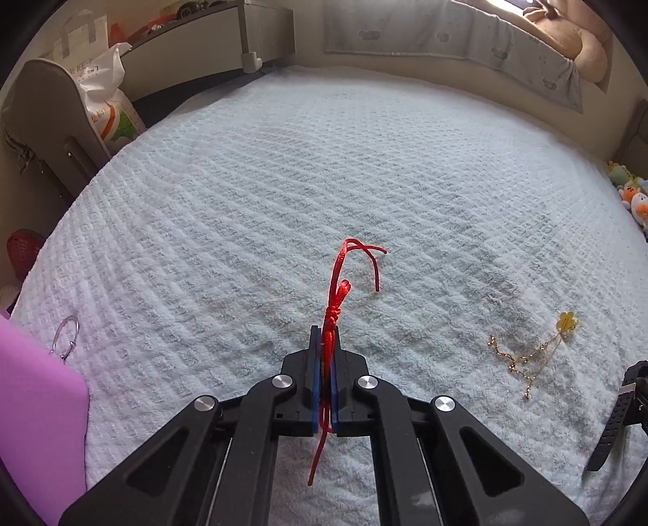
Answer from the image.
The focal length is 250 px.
Point (385, 257) is how far from the camera?
Seen from the camera, point (385, 257) lies at a depth of 17.8 centimetres.
Which has the larger depth value, point (514, 138) or point (510, 163)?
Comparing point (514, 138) with point (510, 163), the object at greater depth is point (514, 138).
How far away from the viewer does point (362, 291) sit?
Seen from the camera, point (362, 291) lies at a depth of 16.3 centimetres.
Measure point (385, 257) to point (533, 323), straight line.
The segment joining point (385, 257) and point (533, 323) has a length of 13.5 centimetres.
How far into the scene is point (342, 121), counting from the camera?
Point (342, 121) has a depth from the camera of 33.5 centimetres.
Find the depth of point (533, 323).
The estimated depth of point (533, 323) from the camera is 14.0 centimetres.
How far away does point (161, 252) sit from the point where this was shot?
The camera's distance to point (161, 252) comes out to 18.2 centimetres.
